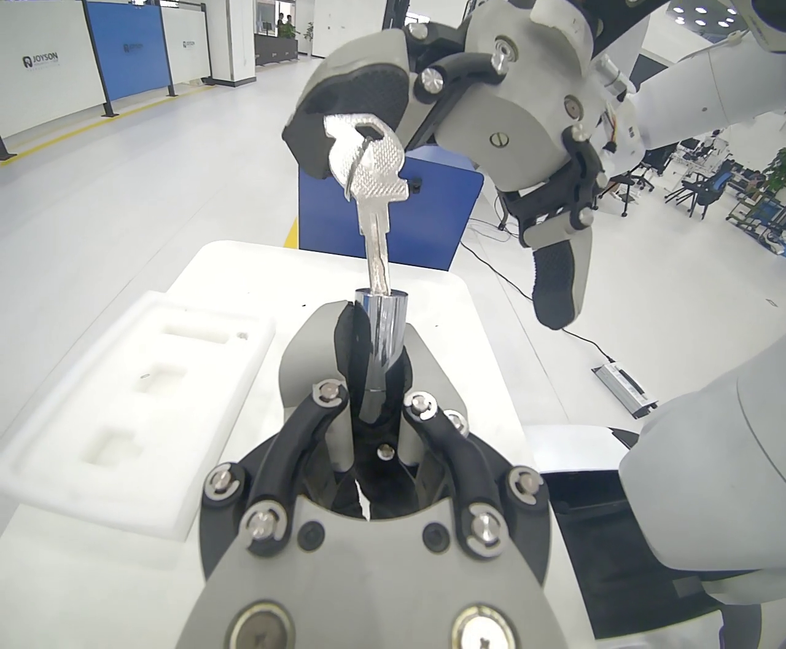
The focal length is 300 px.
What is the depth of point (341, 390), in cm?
8.8
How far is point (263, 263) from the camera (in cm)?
61.3
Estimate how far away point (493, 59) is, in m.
0.102
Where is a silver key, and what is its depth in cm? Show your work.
Pixel: (366, 165)
Endpoints: (361, 114), (382, 294)
Apparent size = sqrt((382 - 361)**2 + (294 - 114)**2) = 181 px
True size ~ 6.5 cm
Depth = focal length * true size / apparent size = 300 * 6.5 / 181 = 10.8 cm
